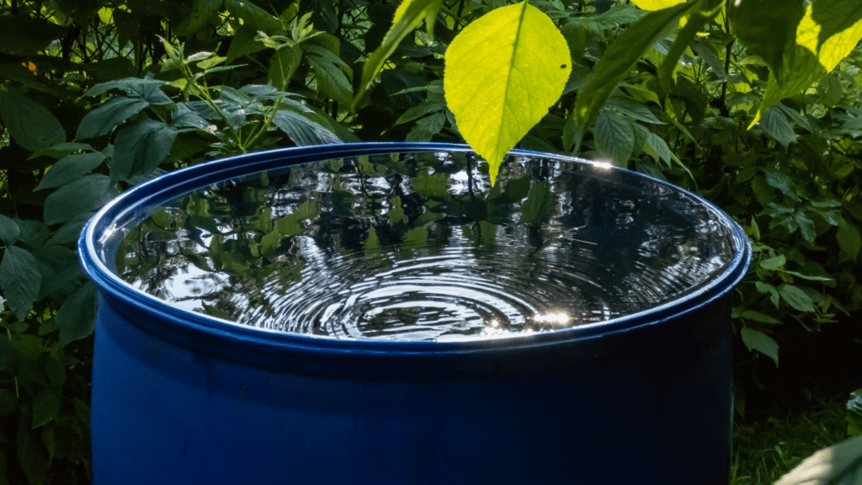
The depth of pixel (x=496, y=129) is 58.3 centimeters.
The distance from the camera to the blue plastic barrel is 84.7 centimeters.
Relative to the camera, pixel (x=127, y=382) sits at a depth of 94.4 centimeters.
The distance between the lens and pixel (x=245, y=415) is 86.8 centimeters.
The blue plastic barrel seen at (x=405, y=386) and pixel (x=496, y=129) are 32.1 centimeters apart.
Going straight from pixel (x=245, y=415) to pixel (x=127, y=382) covers 14.0 centimeters.
From where the picture was taken, pixel (x=652, y=394) is about 90.0 centimeters away.
